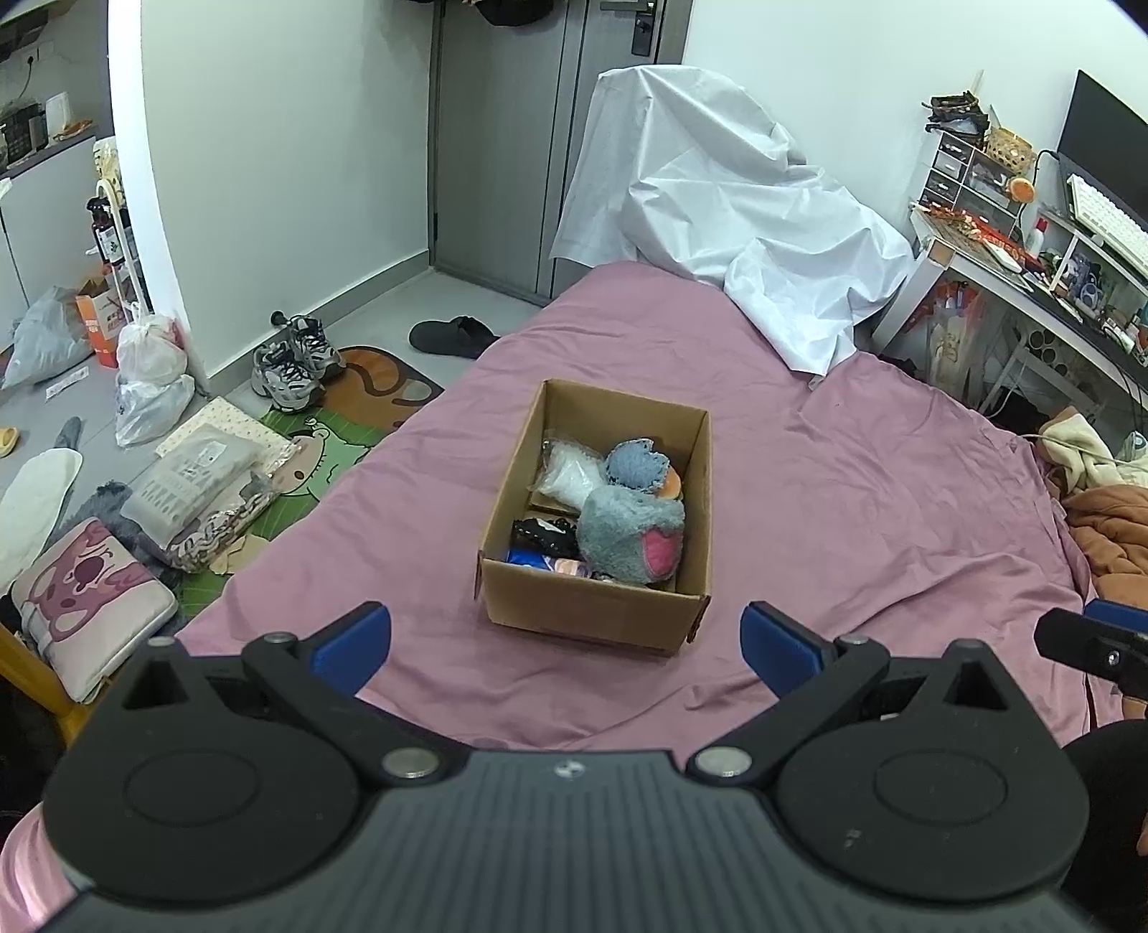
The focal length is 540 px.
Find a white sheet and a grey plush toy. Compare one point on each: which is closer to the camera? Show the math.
White sheet: pixel (687, 179), depth ≈ 83.8 cm
Grey plush toy: pixel (631, 532), depth ≈ 37.9 cm
Depths: 37.9 < 83.8
Closer to the camera: grey plush toy
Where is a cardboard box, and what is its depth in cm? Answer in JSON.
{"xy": [659, 616], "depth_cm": 34.7}
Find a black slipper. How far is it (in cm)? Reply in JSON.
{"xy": [464, 338], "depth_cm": 135.9}
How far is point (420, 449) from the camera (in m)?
0.52
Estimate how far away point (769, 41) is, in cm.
82.7
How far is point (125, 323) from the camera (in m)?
1.09
